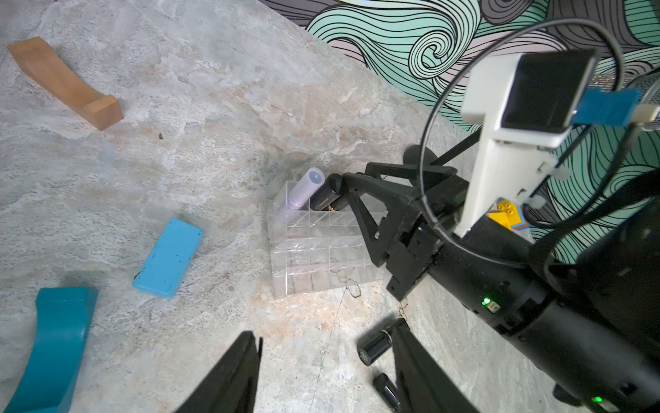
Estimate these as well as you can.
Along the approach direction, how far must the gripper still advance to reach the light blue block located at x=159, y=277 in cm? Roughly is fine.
8 centimeters.
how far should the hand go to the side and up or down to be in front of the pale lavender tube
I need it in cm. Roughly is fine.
Left by 1 centimeter, then up by 2 centimeters.
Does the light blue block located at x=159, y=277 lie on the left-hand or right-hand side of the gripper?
Left.
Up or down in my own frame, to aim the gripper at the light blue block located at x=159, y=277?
Shift down.
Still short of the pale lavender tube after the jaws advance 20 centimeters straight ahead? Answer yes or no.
No.
